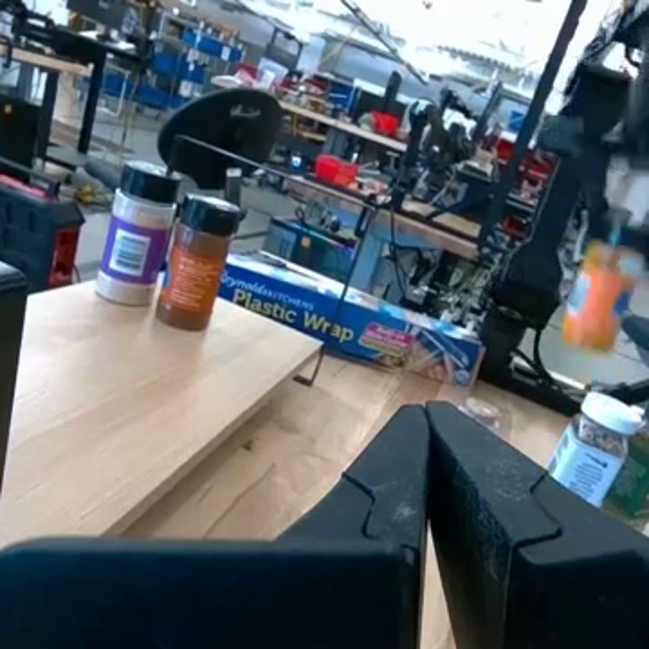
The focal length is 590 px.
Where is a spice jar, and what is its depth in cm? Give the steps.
Location: (206, 224)
Edges: (175, 327), (214, 199)
Size in the image = sqrt((214 - 175)^2 + (327 - 199)^2) = 134 px
True size: about 10.9 cm
Depth = focal length * true size / size in the image = 590 * 10.9 / 134 = 48.0 cm
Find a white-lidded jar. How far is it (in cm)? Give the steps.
Location: (141, 201)
Edges: (123, 304), (153, 164)
Size in the image = sqrt((153 - 123)^2 + (304 - 164)^2) = 143 px
True size: about 11.5 cm
Depth = focal length * true size / size in the image = 590 * 11.5 / 143 = 47.4 cm
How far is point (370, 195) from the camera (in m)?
2.254
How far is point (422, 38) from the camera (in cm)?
347.8
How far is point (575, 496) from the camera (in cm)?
6.9
